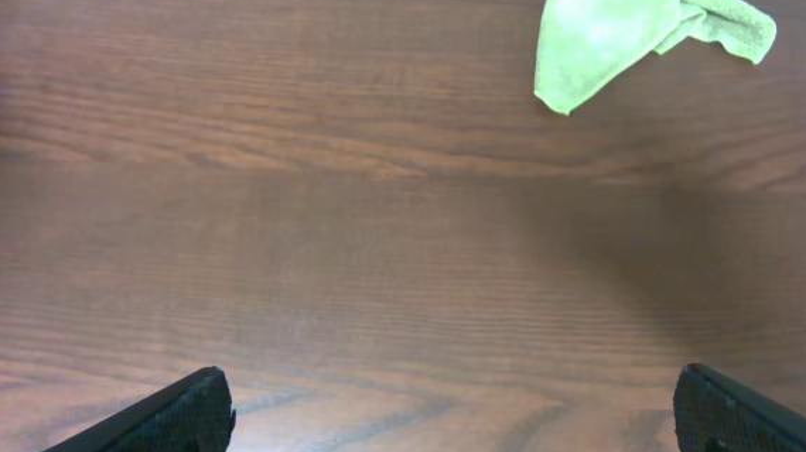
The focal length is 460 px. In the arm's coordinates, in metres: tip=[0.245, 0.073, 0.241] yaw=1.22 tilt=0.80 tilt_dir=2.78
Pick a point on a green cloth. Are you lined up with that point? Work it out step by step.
Green cloth: pixel (611, 21)
Where the gripper would land, going straight down: (444, 407)
Gap right in the image ≈ 0.152 m
Gap up in the image ≈ 0.332 m
Image right, in the arm's axes = (cos(yaw), sin(yaw)) = (cos(1.22), sin(1.22)) = (0.344, 0.939)
Image up, in the arm's axes = (-sin(yaw), cos(yaw)) = (-0.939, 0.344)
Move = gap right × image right + gap up × image up = 0.152 × (0.344, 0.939) + 0.332 × (-0.939, 0.344) = (-0.259, 0.257) m
Goal = tip + move = (0.245, 0.073) + (-0.259, 0.257) = (-0.014, 0.330) m
Distance to move = √((-0.259)² + 0.257²) = 0.365 m
Lined up (within 0.02 m)? 0.365 ≥ 0.02, so no
